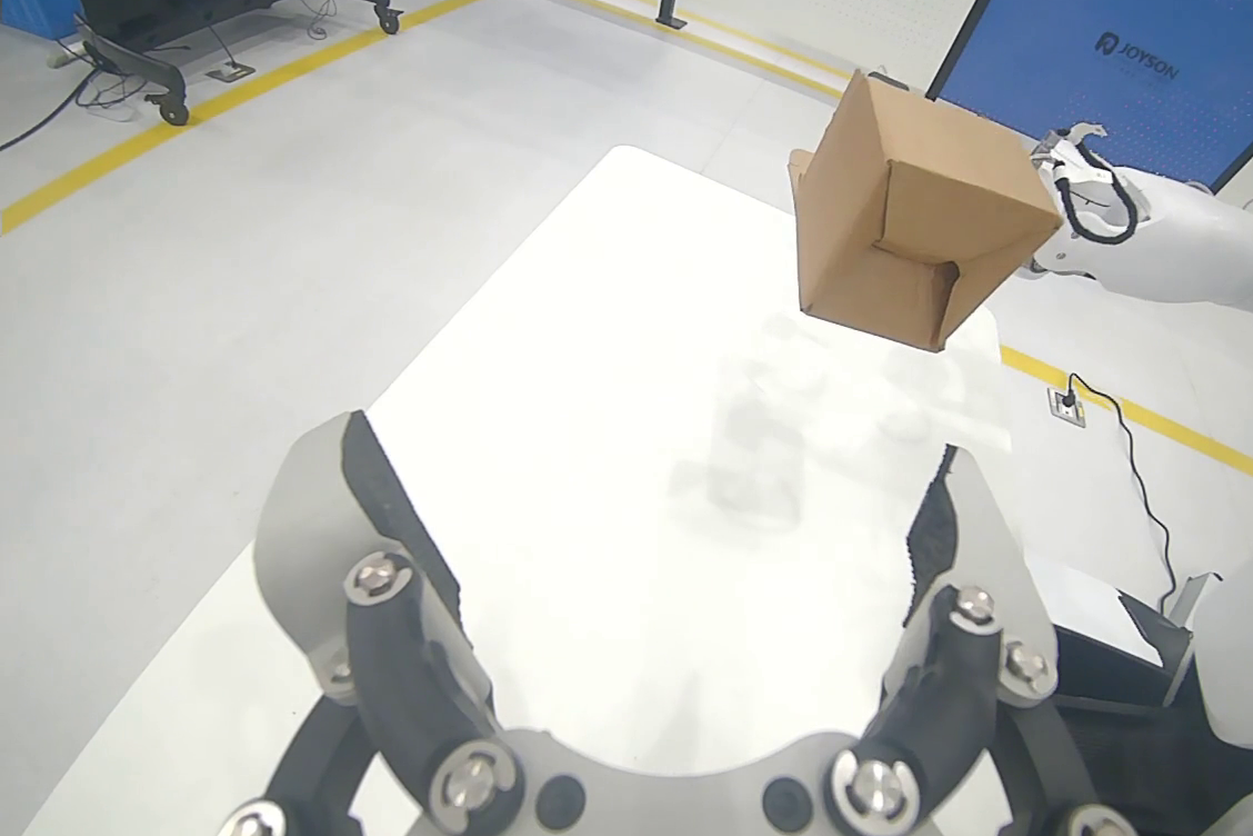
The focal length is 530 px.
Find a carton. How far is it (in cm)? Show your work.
Pixel: (911, 222)
Opposite edges: (868, 333), (958, 108)
Size in pixels = √((958 − 868)² + (333 − 108)²) = 242 px
Real size ≈ 10.6 cm
Distance = focal length × real size ÷ size in pixels = 530 × 10.6 ÷ 242 = 23.2 cm
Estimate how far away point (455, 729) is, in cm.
6.6
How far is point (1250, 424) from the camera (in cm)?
185.5
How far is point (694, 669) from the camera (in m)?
0.369
